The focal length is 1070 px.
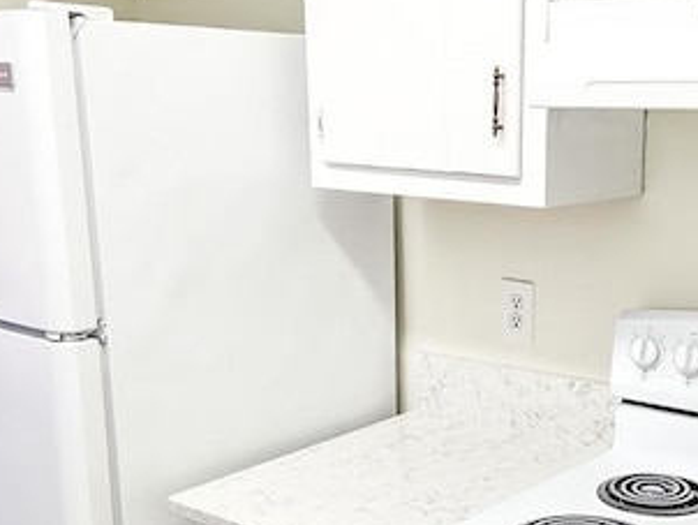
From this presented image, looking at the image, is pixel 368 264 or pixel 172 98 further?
pixel 368 264

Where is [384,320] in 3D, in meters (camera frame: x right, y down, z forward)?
(0.08, 0.12, 2.25)

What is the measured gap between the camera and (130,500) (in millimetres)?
1833

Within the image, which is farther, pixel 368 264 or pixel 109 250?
pixel 368 264

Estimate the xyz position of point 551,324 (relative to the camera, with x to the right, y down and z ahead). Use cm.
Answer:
(39, 12, 201)

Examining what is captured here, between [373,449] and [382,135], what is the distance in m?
0.60

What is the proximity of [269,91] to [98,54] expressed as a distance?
351 mm

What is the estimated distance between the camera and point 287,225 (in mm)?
2037

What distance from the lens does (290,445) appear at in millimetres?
2094

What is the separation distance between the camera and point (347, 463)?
1.94m

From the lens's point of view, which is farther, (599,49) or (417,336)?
(417,336)

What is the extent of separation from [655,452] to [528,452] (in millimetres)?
265

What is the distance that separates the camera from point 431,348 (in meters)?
2.23

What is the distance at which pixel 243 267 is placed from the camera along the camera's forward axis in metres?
1.98

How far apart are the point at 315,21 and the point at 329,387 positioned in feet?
2.33

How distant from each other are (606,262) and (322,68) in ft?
2.00

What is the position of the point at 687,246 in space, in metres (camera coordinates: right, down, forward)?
(0.58, -0.03, 1.79)

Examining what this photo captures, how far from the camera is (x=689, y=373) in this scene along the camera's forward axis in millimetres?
1700

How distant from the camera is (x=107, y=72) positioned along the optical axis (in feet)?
5.74

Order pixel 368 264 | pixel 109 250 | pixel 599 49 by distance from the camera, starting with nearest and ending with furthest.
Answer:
pixel 599 49 → pixel 109 250 → pixel 368 264

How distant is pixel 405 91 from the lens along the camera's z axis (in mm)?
1771

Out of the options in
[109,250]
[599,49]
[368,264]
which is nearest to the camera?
[599,49]

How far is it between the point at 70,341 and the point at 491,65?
2.58 ft
